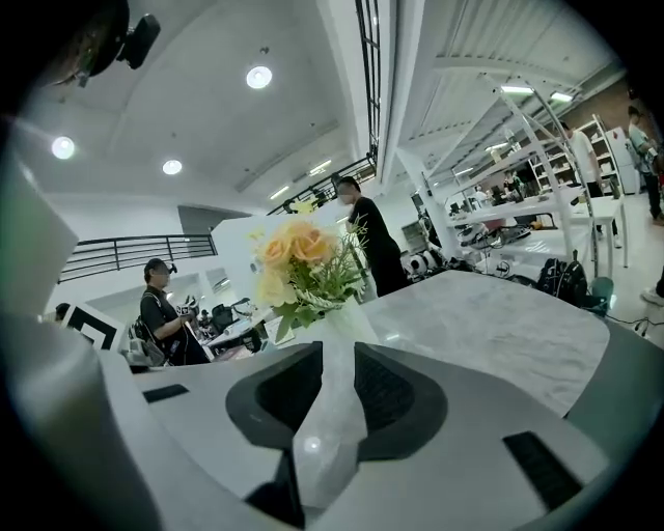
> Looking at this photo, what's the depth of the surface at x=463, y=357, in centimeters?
About 21.3 cm
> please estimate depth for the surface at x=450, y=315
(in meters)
About 0.343 m
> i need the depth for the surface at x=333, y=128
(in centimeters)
About 526.8 cm
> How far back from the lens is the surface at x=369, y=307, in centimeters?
About 65.8 cm
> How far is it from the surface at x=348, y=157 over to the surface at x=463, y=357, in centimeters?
About 938.8 cm
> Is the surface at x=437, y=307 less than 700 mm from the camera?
Yep
